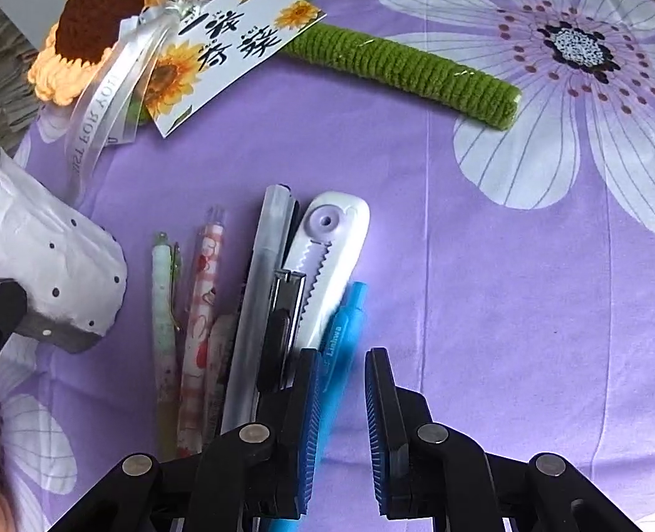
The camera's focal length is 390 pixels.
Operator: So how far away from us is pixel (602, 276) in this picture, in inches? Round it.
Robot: Roughly 5 inches
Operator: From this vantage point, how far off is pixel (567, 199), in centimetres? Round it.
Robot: Roughly 14 centimetres
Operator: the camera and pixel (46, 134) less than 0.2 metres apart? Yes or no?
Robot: No
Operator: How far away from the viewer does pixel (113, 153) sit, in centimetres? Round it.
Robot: Roughly 22 centimetres
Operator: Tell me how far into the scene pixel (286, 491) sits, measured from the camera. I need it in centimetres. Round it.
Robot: Roughly 7 centimetres
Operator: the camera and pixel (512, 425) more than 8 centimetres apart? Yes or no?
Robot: Yes
